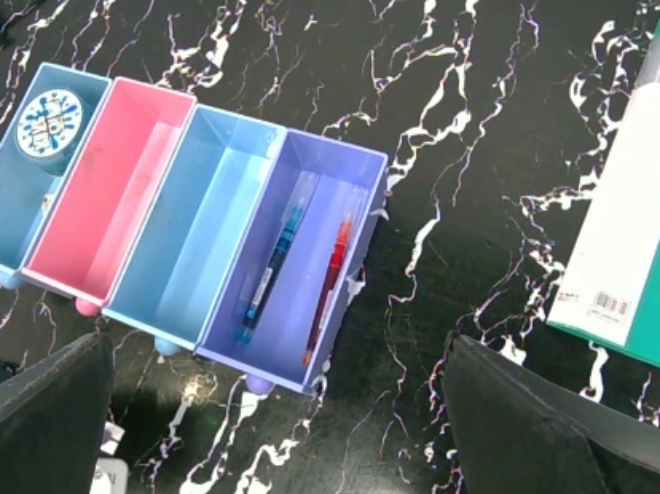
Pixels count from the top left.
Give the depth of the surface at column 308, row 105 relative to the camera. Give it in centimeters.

Its depth is about 52 cm.

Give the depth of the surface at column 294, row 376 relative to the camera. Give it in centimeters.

Its depth is about 46 cm.

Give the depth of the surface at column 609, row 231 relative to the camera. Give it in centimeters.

Its depth is about 45 cm.

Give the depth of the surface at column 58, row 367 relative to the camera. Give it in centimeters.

Its depth is about 11 cm.

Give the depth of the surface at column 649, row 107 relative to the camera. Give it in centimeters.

Its depth is about 47 cm.

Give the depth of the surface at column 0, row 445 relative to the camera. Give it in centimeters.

Its depth is about 9 cm.

